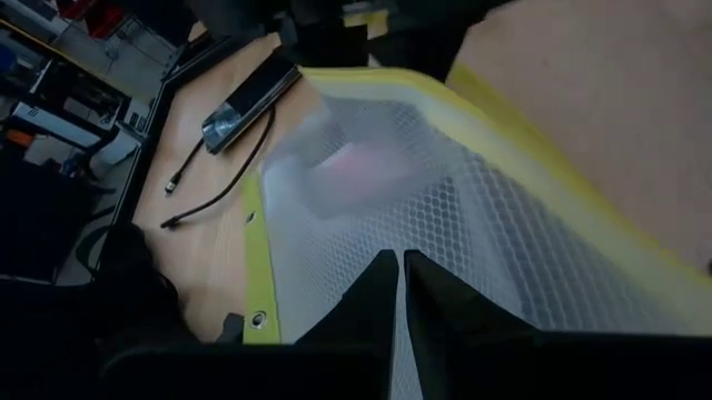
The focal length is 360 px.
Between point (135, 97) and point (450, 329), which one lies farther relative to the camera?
point (135, 97)

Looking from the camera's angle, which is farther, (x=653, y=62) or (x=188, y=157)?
(x=188, y=157)

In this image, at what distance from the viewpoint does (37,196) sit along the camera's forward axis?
2.708 meters

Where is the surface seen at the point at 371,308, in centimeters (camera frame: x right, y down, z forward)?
(0.2, 2.0, 6.8)

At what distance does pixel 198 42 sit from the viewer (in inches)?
23.03

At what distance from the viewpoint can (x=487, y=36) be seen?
27.9cm

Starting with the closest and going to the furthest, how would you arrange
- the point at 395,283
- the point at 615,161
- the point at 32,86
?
the point at 395,283 < the point at 615,161 < the point at 32,86

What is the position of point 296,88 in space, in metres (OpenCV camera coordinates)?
(-0.070, -0.130, 0.405)

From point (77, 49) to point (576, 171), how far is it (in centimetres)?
436.4

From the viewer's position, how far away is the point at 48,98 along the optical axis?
2.650 metres

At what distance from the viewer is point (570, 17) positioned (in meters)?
0.245

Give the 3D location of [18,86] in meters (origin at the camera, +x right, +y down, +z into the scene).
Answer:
(-2.424, -0.838, 2.541)

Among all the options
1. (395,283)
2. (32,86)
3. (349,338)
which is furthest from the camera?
(32,86)

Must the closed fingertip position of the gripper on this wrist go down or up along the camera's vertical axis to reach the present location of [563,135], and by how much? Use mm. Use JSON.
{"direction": "up", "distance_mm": 61}

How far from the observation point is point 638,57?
0.687 feet

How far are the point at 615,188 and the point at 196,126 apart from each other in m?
0.502

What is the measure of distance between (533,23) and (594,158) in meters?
0.120

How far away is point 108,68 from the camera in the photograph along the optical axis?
11.133 feet

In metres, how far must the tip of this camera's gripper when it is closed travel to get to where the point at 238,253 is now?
0.270

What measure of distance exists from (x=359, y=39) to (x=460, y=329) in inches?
8.23

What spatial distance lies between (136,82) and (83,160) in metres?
0.859

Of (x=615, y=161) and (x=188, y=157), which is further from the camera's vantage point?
(x=188, y=157)

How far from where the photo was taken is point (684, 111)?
0.186 m

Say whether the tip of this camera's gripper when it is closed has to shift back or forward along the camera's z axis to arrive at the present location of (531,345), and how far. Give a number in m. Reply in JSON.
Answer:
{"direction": "back", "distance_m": 0.074}

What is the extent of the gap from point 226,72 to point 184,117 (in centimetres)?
9.8

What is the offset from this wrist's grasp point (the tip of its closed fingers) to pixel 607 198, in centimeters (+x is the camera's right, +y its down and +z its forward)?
(12.3, -2.2, 8.1)

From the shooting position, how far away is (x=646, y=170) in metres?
0.185
